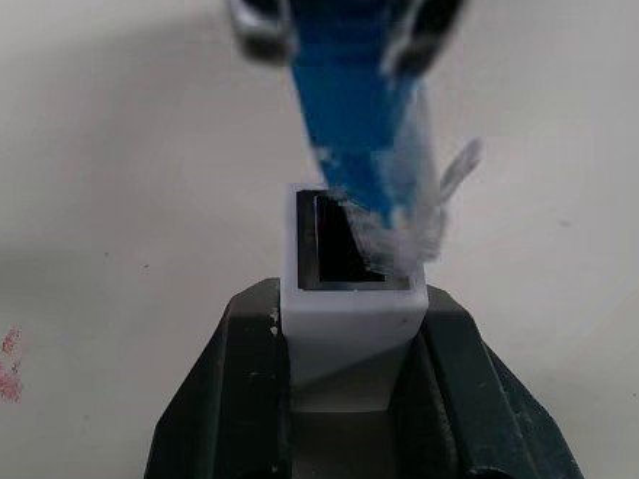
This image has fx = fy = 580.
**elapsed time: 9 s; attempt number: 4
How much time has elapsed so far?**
9 seconds have elapsed.

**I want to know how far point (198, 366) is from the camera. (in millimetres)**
around 70 millimetres

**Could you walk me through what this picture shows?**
Two dark gripper fingers come in from the bottom and hold a white, squared piece with a dark opening. Above it is a blurry blue object with a wispy, whitish translucent part, and darker shiny parts show at the top edge. Behind everything is a pale surface with a reddish smudge at the left.

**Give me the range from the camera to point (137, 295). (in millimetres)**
around 105 millimetres

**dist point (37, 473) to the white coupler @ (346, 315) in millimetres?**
around 59 millimetres

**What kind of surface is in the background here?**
It's a plain, pale greyish surface with a few small specks and marks.

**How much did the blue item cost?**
I can't tell its price from a photo.

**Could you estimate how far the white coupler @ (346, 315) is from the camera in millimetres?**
around 71 millimetres

